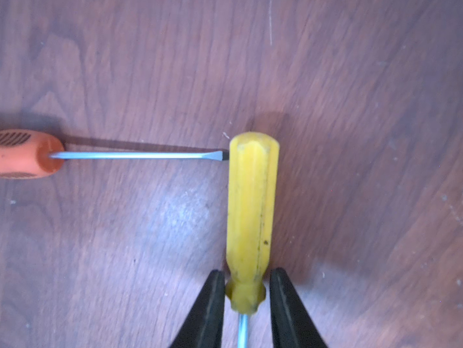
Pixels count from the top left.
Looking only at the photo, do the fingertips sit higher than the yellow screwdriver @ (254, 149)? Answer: no
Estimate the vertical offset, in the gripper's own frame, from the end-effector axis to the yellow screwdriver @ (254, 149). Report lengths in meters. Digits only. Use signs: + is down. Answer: -0.057
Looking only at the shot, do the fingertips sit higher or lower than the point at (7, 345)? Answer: higher
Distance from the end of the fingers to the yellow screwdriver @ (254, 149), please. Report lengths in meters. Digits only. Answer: 0.057
